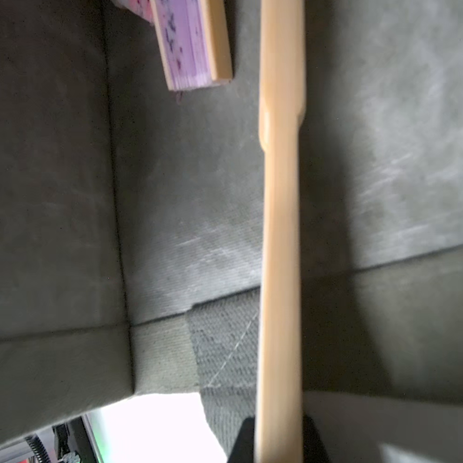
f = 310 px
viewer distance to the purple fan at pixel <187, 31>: 0.101m
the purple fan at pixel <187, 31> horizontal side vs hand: left
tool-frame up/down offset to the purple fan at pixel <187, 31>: up 0.103m
